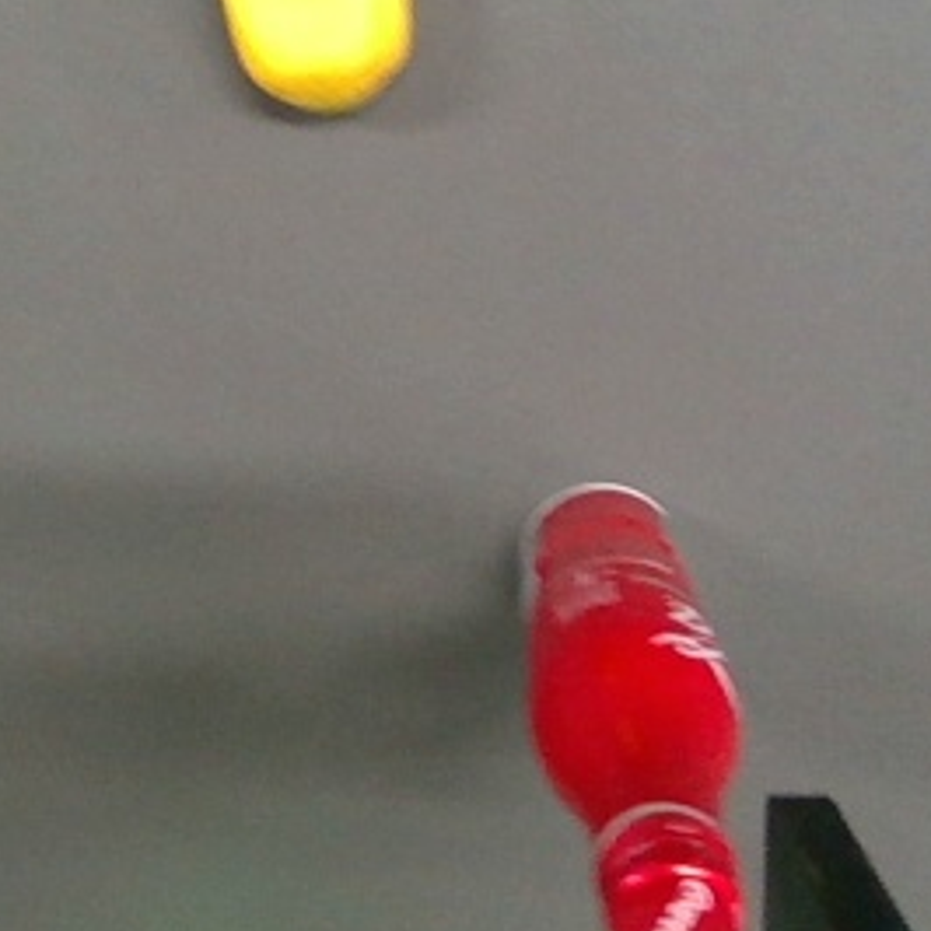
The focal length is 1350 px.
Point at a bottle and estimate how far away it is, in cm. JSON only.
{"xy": [635, 705], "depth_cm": 29.2}
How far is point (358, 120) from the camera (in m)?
0.401
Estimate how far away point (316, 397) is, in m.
0.421
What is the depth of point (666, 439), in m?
0.424
